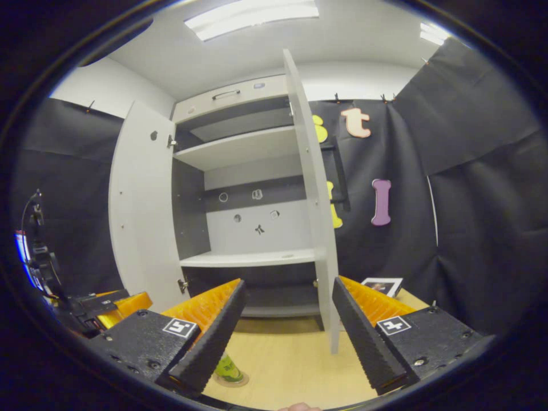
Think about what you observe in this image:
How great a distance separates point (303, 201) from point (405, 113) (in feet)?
3.344

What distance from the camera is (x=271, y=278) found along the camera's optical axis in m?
0.870

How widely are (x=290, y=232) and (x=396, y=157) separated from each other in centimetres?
82.9

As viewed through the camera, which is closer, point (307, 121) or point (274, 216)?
point (307, 121)

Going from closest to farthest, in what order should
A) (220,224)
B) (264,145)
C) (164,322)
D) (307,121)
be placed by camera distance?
(164,322), (307,121), (264,145), (220,224)

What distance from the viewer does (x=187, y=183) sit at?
28.20 inches

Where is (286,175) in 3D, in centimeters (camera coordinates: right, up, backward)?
(5.7, 15.3, -80.7)

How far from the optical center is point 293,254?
581 mm

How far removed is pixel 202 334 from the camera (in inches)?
2.63

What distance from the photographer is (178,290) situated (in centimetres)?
52.4

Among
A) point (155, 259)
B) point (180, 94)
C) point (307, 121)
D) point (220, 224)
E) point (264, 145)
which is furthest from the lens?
point (180, 94)

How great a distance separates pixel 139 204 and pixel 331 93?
4.714 feet

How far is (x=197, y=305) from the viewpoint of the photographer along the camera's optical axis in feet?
0.320

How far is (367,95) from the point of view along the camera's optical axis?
1026 millimetres

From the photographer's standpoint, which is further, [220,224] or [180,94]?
[180,94]

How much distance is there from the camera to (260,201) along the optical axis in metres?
0.831

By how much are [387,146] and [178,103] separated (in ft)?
3.837

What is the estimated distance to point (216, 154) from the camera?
0.690 meters

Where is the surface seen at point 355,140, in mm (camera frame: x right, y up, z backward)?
(493, 457, -969)

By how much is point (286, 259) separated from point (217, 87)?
81.8 cm

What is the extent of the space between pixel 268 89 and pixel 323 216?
60.3cm

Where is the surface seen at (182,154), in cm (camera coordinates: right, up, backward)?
(-35.3, 22.4, -61.9)

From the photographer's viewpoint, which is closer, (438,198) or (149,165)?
(149,165)
